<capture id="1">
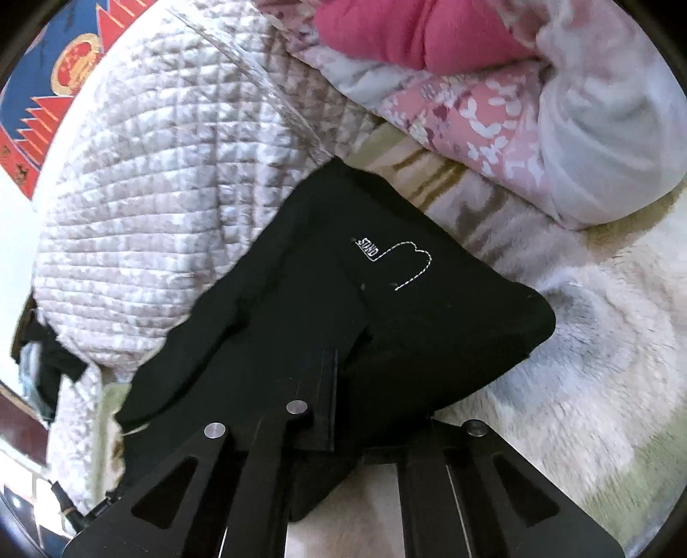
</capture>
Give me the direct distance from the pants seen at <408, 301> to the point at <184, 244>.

Just about 390mm.

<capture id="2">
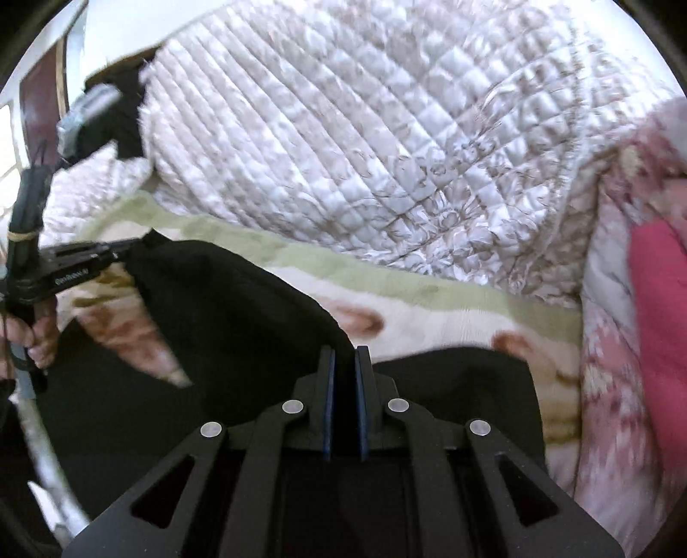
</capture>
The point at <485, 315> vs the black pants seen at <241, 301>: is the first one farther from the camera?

yes

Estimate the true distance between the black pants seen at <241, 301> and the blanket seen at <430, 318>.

About 213mm, straight-line.

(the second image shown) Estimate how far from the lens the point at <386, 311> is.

Depth: 296mm.

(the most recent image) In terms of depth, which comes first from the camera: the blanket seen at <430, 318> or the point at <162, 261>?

Should be the point at <162, 261>.

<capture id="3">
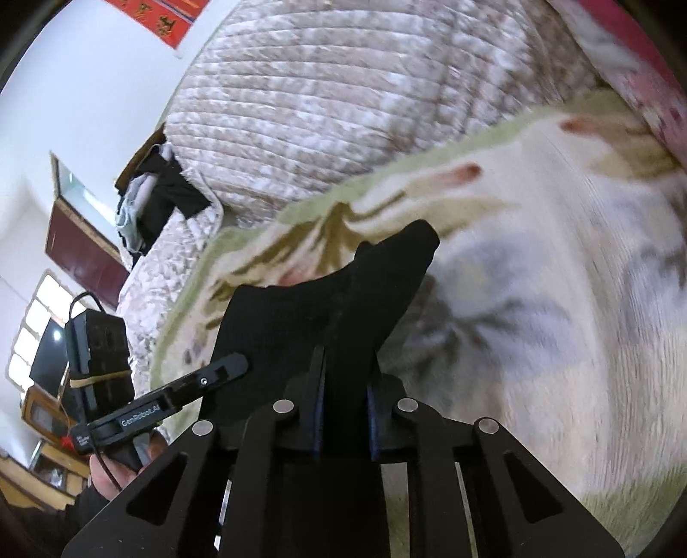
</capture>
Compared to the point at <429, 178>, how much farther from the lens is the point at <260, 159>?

by 209mm

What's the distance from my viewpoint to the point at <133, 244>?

628mm from the camera.

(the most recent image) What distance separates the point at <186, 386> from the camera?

The camera is 153mm from the point at <186, 386>.

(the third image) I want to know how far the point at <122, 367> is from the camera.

Around 171mm.

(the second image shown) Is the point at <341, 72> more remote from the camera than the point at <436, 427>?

yes

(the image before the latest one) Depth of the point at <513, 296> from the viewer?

Roughly 296mm from the viewpoint.

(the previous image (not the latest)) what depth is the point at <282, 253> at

363mm.

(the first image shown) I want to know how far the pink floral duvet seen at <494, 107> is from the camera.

Looks like 128mm.

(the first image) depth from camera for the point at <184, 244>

377mm or so.

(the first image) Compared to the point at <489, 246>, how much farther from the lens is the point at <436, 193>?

61mm.

